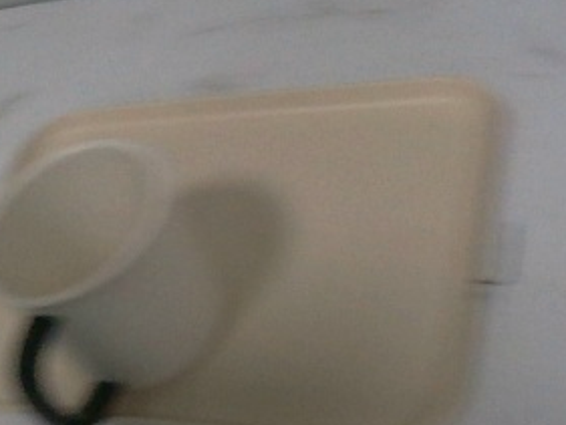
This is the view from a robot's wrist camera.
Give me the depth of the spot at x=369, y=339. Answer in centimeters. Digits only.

37

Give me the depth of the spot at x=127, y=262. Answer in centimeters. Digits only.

32

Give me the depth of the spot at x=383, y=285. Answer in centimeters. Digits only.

39

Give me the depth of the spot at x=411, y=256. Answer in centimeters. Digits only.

40

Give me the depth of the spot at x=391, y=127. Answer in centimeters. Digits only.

46

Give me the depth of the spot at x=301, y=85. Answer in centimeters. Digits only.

51

